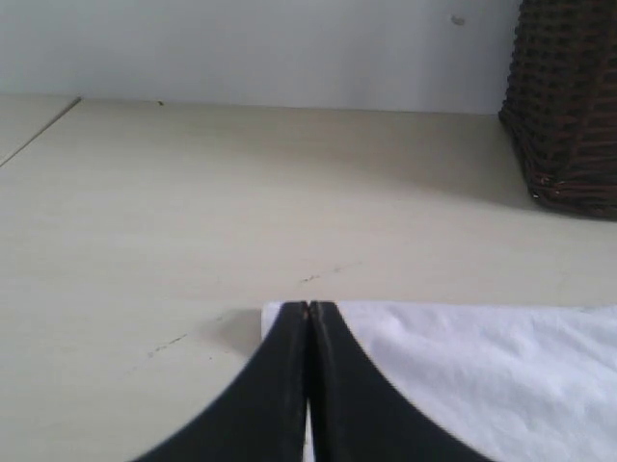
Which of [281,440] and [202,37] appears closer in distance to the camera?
[281,440]

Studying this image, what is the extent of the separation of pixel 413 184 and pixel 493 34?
0.24m

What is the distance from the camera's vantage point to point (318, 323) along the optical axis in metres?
0.10

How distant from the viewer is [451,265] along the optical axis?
402mm

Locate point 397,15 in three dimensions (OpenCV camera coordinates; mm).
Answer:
(113, -241, 594)

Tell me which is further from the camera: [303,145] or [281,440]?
[303,145]

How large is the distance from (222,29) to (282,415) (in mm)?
623

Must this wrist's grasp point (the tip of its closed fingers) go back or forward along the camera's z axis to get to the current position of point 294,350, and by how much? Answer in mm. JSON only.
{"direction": "back", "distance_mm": 29}

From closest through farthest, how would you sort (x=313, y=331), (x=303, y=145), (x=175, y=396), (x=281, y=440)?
1. (x=281, y=440)
2. (x=313, y=331)
3. (x=175, y=396)
4. (x=303, y=145)

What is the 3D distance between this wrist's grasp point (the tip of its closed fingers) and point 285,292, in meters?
0.26

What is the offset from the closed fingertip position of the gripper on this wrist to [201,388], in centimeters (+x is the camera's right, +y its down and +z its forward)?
(-6.8, 8.2, 18.4)

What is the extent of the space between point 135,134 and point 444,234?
0.40 meters

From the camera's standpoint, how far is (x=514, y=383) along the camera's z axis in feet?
0.99

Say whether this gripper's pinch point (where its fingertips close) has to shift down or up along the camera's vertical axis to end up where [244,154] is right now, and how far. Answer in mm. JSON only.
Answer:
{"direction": "up", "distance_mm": 98}

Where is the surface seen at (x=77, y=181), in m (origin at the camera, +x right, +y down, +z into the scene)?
(-0.244, -0.030, 0.509)

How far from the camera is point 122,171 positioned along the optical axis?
0.53m

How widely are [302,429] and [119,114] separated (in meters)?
0.66

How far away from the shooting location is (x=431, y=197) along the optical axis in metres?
0.49

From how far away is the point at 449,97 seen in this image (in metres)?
0.65

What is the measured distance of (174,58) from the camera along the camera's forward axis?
0.65m

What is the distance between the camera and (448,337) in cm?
33.6

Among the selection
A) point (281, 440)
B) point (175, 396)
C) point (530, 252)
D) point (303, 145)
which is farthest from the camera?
point (303, 145)

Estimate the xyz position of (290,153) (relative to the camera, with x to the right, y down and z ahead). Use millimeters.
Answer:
(-19, -67, 565)

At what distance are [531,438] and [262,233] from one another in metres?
0.26

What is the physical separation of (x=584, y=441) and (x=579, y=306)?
0.12 m

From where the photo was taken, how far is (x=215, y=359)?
0.32 m

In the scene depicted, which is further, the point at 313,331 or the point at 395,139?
the point at 395,139
